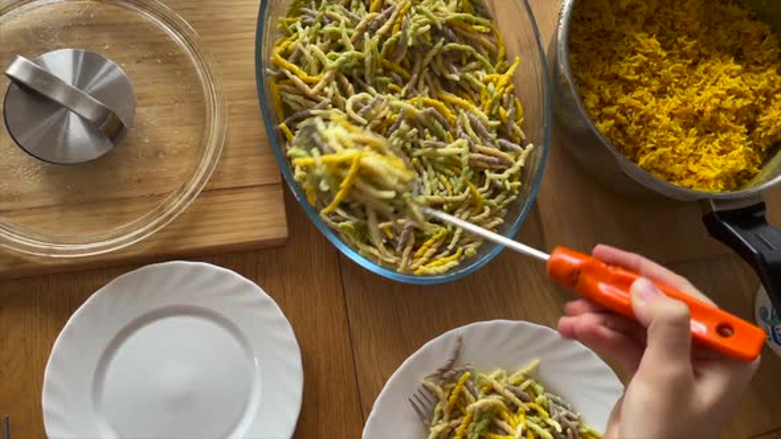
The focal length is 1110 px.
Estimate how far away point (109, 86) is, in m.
0.81
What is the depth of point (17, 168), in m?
0.79
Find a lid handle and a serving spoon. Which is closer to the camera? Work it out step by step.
Lid handle: at (65, 95), depth: about 76.8 cm
Serving spoon: at (602, 280), depth: about 69.2 cm
Comparison: 69.2 < 76.8
Answer: serving spoon
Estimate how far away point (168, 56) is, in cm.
83.3
